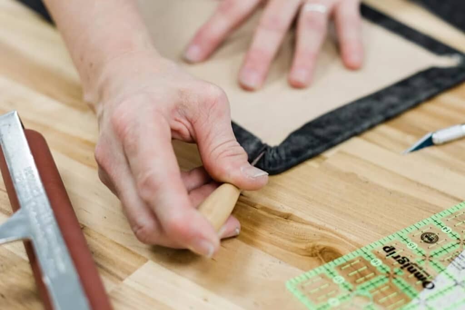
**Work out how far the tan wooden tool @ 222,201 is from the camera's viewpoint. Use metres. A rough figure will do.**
0.48 m

